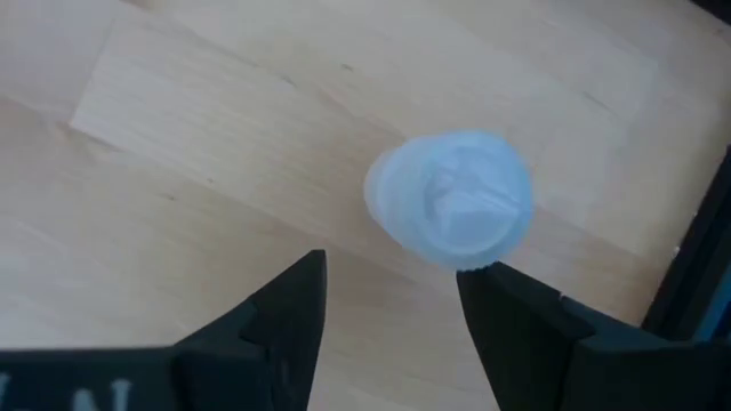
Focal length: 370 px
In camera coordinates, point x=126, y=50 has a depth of 5 inches.
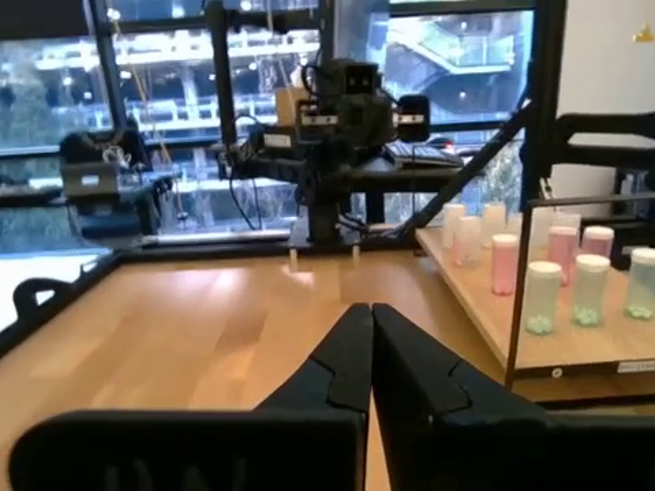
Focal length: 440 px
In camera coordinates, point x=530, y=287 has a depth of 15 inches.
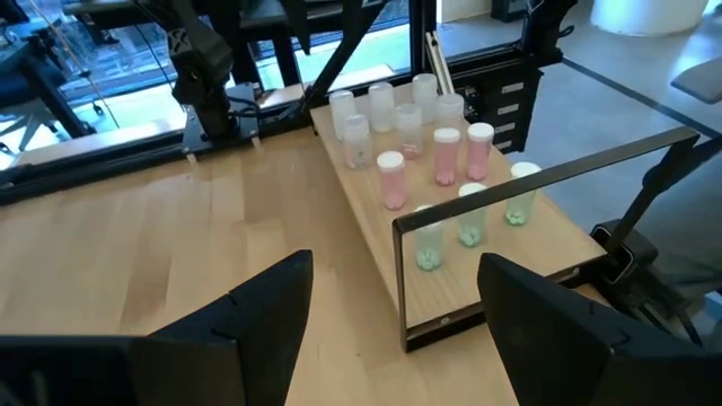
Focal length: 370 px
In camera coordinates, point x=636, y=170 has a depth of 63 inches.
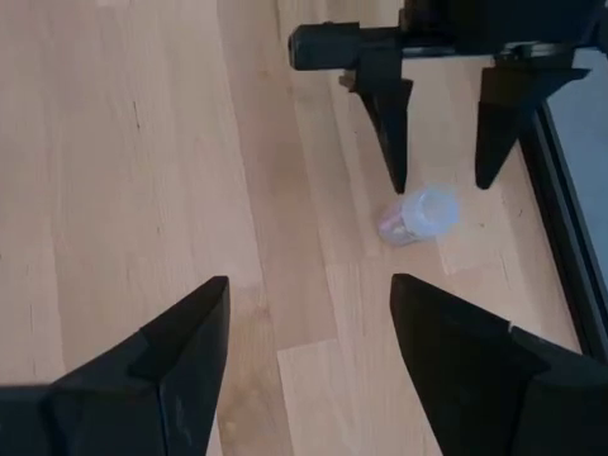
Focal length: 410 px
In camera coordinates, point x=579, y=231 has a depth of 14 inches.
